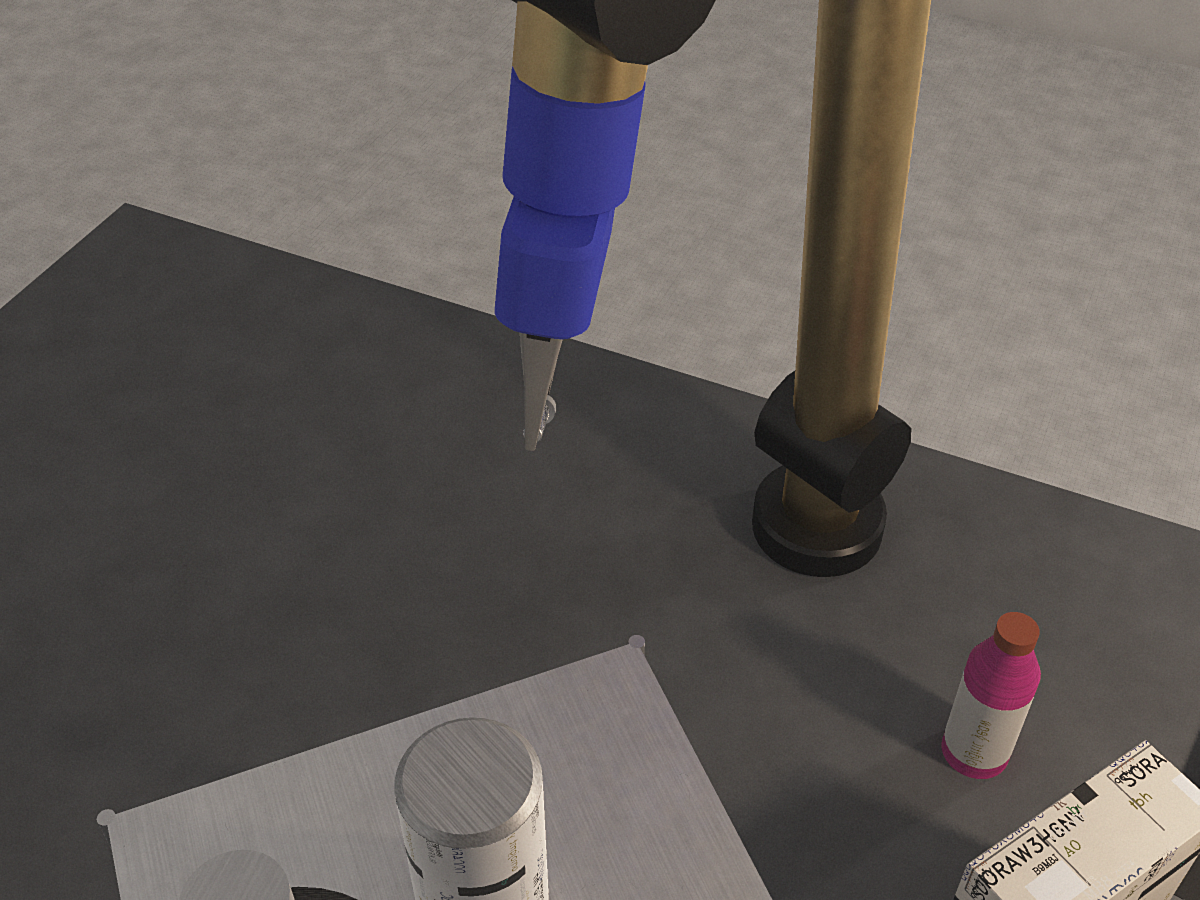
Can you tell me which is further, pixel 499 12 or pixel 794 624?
pixel 499 12

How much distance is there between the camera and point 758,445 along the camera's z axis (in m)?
1.210

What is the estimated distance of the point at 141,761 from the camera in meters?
1.109

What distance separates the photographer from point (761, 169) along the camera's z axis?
3.120 metres

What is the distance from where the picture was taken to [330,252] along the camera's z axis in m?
2.907

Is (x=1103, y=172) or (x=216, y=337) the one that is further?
(x=1103, y=172)

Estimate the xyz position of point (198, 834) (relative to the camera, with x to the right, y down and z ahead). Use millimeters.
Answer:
(-211, 202, 736)

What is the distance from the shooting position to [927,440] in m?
2.526

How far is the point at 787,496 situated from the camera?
1.233 meters

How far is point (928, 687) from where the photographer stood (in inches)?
45.67

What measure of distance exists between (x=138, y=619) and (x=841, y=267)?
66.6 centimetres

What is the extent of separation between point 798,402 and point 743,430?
227 mm

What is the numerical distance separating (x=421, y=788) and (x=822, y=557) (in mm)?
662

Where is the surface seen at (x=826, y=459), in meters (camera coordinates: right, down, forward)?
(0.186, 0.008, 1.148)

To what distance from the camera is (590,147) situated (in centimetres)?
71.3

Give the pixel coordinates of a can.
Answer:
[473,813]

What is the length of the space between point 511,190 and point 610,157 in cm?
5.9

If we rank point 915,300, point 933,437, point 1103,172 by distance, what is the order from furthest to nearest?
point 1103,172 → point 915,300 → point 933,437
